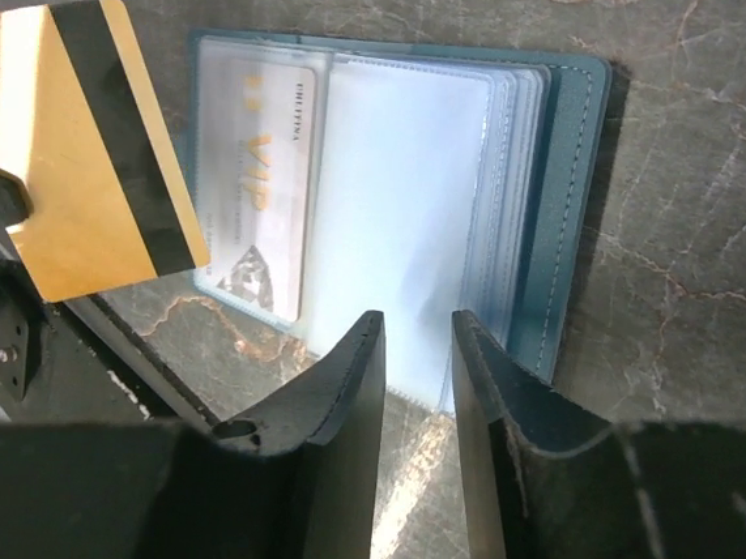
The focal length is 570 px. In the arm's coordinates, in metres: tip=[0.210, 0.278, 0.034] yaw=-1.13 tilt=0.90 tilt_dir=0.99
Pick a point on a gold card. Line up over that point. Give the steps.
Gold card: at (67, 150)
Spot straight below the gripper: (441, 312)
Error right in the picture: about -0.096 m
Error up in the picture: about 0.044 m
Picture right, in the arm's axes = (cos(yaw), sin(yaw)) = (cos(-1.13), sin(-1.13)) = (0.427, -0.904)
Picture up, in the arm's axes = (-sin(yaw), cos(yaw)) = (0.904, 0.427)
Move = error right * picture right + error up * picture up = -0.096 * (0.427, -0.904) + 0.044 * (0.904, 0.427) = (-0.001, 0.106) m
Goal = tip + move = (0.210, 0.278) + (-0.001, 0.106) = (0.209, 0.384) m
Distance to move = sqrt((-0.001)^2 + 0.106^2) = 0.106 m
Already lined up (within 0.02 m)? 0.106 >= 0.02, so no
